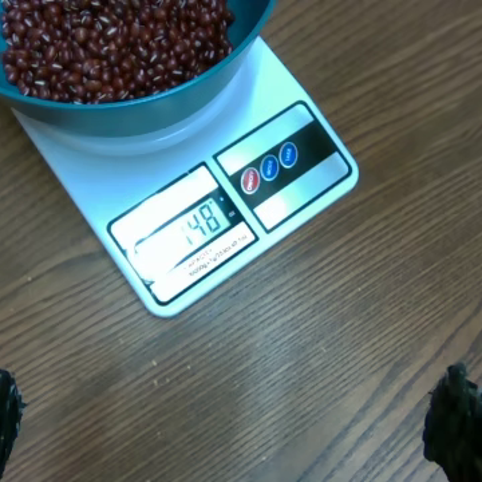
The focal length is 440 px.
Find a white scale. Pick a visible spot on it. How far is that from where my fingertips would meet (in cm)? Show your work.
Where the fingertips would meet: at (227, 396), depth ≈ 9.5 cm
White scale: at (196, 192), depth ≈ 24.9 cm
Forward = object depth - fingertip depth = 24.9 - 9.5 = 15.4 cm
Right of the fingertips ≈ -2.0 cm
Down from the fingertips ≈ -6.2 cm
Straight-line distance = sqrt(forward^2 + right^2 + down^2) = sqrt(15.4^2 + (-2.0)^2 + (-6.2)^2) = 16.7 cm
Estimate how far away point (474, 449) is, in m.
0.08
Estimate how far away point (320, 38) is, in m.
0.30
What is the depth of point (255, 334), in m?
0.25
